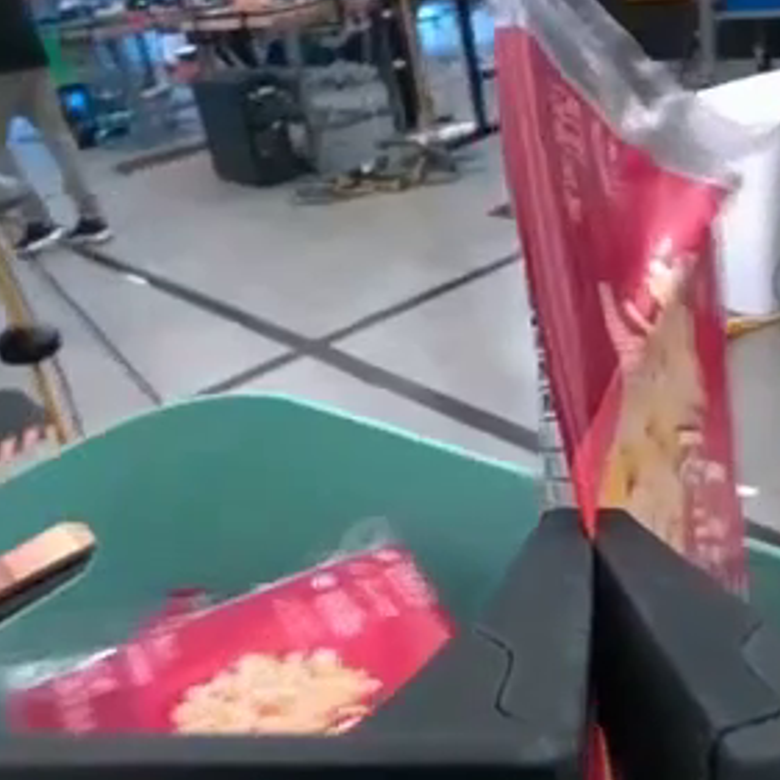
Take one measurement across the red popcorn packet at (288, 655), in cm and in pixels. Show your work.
True size ≈ 8.9 cm
Edges: (6, 719), (447, 620)
Size in the image = √((447 − 6)² + (719 − 620)²) = 452 px
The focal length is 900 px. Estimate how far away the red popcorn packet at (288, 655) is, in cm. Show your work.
Depth = focal length × true size ÷ size in the image = 900 × 8.9 ÷ 452 = 17.7 cm
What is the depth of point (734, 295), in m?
2.33
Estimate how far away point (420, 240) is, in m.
3.41
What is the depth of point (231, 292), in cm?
320.2
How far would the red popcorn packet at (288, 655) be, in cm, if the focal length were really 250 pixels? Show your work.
Depth = focal length × true size ÷ size in the image = 250 × 8.9 ÷ 452 = 4.9 cm
